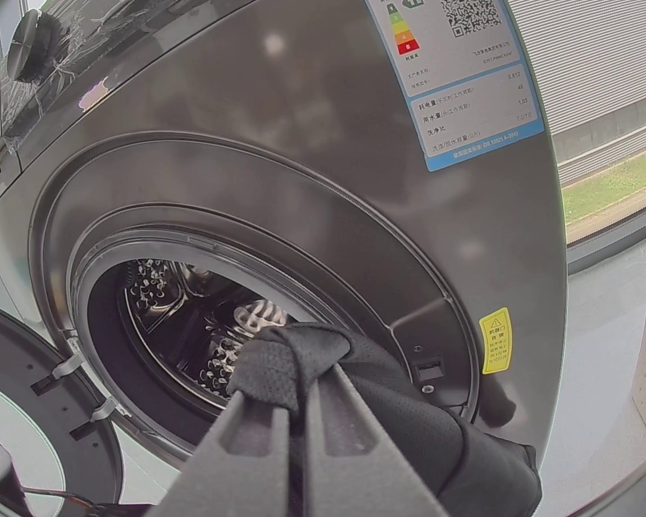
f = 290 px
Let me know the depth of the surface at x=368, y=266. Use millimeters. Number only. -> 174
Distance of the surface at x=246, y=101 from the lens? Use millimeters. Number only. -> 131
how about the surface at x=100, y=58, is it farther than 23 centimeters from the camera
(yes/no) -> No.
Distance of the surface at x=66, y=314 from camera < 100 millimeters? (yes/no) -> No.
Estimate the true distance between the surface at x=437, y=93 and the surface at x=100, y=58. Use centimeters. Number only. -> 20.0
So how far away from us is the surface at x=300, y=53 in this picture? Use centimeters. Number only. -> 11.7
